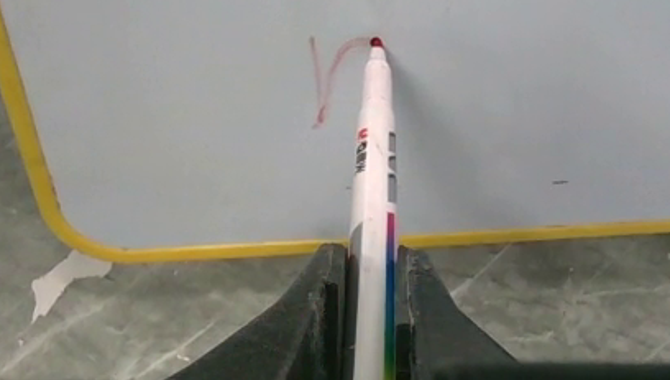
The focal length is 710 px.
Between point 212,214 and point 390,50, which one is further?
point 212,214

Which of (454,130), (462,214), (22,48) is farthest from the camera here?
(462,214)

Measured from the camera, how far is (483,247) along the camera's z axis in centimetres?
29.0

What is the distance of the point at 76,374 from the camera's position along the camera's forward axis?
264 millimetres

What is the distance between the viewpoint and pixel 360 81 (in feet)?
0.691

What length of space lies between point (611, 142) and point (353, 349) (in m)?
0.147

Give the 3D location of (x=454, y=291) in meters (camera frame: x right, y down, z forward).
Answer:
(0.048, 0.041, 0.285)

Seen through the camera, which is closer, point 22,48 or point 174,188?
point 22,48

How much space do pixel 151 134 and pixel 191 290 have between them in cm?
7.8

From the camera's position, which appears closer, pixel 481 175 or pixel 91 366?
pixel 481 175

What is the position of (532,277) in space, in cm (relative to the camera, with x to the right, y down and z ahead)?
(8.2, 3.6, 29.0)

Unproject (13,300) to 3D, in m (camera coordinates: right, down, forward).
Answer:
(-0.114, 0.039, 0.267)

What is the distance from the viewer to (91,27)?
0.638ft

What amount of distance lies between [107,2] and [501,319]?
18.8 centimetres

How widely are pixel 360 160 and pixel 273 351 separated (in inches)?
3.04

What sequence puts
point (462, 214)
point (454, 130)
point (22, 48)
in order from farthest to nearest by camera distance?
point (462, 214)
point (454, 130)
point (22, 48)

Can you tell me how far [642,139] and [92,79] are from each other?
174 millimetres

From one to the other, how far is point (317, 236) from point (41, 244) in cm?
10.3

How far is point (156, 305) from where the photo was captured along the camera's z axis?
27.2 cm

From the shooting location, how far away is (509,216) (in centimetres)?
25.1

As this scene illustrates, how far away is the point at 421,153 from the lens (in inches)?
9.07

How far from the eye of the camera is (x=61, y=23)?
19.3 centimetres

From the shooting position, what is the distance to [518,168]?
23.7 cm
